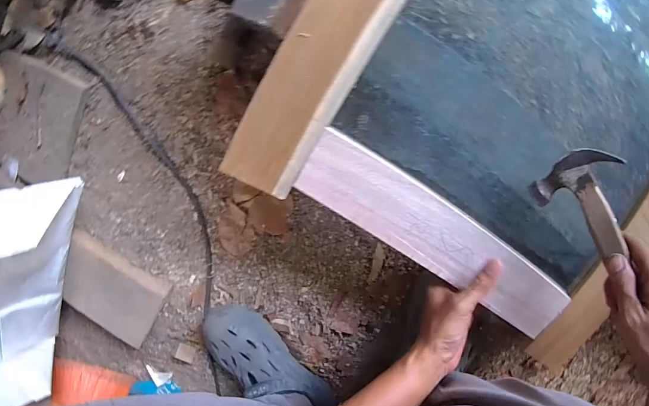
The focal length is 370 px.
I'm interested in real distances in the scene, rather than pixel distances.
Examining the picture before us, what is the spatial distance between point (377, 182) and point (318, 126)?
7.9cm

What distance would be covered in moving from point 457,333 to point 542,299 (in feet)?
0.409

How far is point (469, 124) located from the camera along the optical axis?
342 mm

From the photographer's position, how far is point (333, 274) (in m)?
0.509

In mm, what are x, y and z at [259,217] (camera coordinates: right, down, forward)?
(-92, 21, 518)

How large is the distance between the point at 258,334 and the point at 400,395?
0.269 m

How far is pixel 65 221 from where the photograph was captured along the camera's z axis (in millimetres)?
430

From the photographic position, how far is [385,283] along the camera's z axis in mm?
495

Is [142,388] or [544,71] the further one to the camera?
[142,388]

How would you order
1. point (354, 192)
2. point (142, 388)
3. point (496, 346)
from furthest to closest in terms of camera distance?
point (142, 388), point (496, 346), point (354, 192)

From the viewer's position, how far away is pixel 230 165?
375mm

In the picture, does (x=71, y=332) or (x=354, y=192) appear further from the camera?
(x=71, y=332)

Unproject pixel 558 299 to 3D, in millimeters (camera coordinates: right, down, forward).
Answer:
(280, 105, 361)

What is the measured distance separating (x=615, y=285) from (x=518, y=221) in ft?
0.432

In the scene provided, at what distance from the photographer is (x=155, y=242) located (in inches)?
20.48

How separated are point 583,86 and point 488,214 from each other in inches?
9.16

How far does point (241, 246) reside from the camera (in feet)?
1.736

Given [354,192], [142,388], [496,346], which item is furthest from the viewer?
[142,388]

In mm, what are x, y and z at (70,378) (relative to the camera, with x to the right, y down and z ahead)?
(-564, 373, 602)

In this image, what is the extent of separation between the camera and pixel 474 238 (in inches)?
14.20

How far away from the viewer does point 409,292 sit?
490 mm

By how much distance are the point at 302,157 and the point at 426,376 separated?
0.836ft
